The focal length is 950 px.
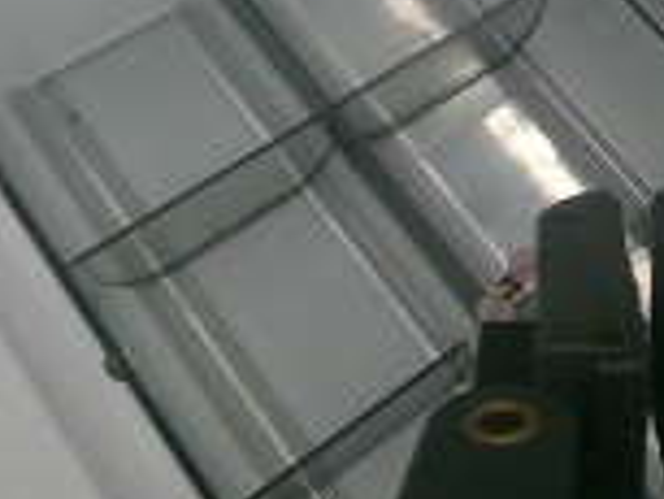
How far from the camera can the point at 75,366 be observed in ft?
0.71

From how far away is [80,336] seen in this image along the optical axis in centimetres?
21.8

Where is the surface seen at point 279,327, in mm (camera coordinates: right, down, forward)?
(-10, 17, 213)

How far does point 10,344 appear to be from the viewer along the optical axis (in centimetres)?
21.9

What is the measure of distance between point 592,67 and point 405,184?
0.05 m

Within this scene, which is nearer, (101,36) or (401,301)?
(401,301)

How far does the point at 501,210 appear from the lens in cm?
21.7

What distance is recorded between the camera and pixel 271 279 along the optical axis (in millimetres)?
217

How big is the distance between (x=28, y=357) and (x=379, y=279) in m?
0.07

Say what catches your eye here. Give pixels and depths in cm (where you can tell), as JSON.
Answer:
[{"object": "box", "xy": [266, 180], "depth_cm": 21.3}, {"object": "ring", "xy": [518, 279]}]

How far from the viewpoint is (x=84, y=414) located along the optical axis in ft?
0.70

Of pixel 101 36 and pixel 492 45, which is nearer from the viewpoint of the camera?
pixel 492 45

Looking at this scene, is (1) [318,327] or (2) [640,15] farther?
(1) [318,327]

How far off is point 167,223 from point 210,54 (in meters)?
0.06

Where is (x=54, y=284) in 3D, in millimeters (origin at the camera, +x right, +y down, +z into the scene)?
(-59, 7, 224)

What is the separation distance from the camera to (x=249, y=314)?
0.21 m

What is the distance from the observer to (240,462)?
8.05 inches

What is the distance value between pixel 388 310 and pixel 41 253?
0.255 feet
